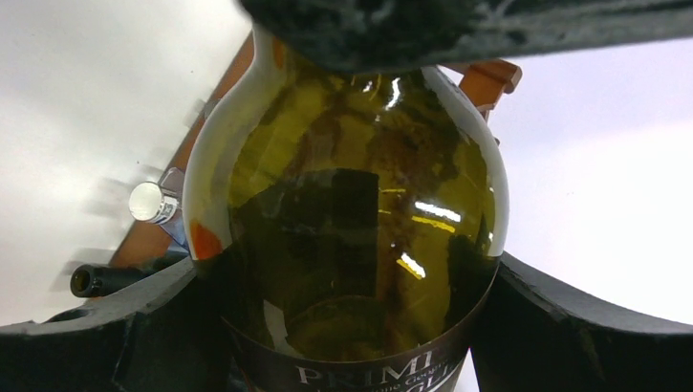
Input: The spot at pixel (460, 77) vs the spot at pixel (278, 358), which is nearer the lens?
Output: the spot at pixel (278, 358)
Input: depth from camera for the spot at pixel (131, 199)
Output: 13.8 inches
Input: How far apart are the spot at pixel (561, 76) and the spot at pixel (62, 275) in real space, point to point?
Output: 28.4 inches
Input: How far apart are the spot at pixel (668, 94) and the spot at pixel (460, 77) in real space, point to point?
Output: 17.7 inches
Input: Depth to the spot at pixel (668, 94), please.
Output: 24.2 inches
